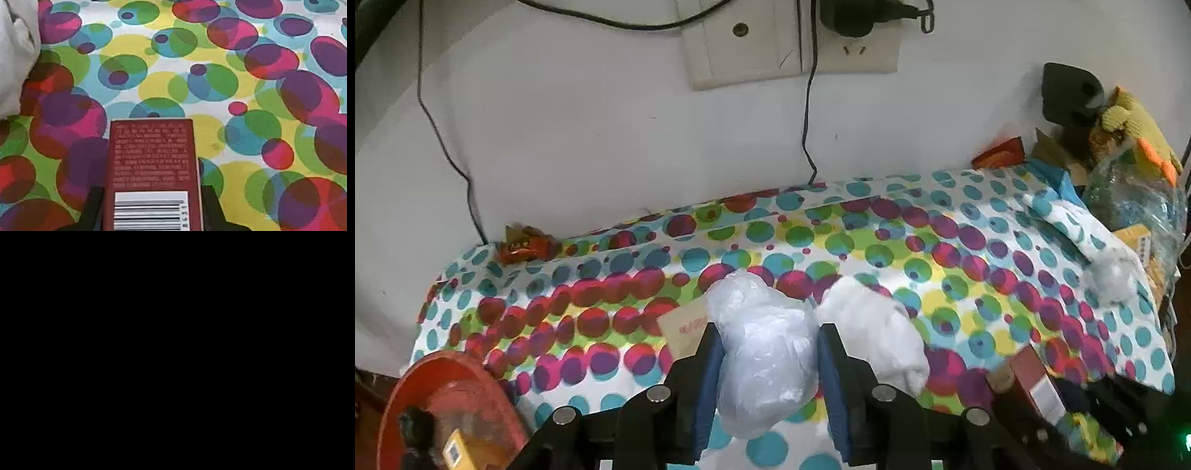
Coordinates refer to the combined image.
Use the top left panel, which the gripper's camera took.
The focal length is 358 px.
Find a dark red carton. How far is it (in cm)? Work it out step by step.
Pixel: (153, 211)
Endpoints: (102, 218), (202, 216)
Size in pixels = √((202 − 102)² + (218 − 216)²) = 100 px
Physical size ≈ 2.8 cm
Depth = focal length × physical size / size in pixels = 358 × 2.8 / 100 = 10.0 cm
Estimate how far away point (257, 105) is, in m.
0.158
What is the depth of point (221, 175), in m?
0.136
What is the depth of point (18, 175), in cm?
14.1
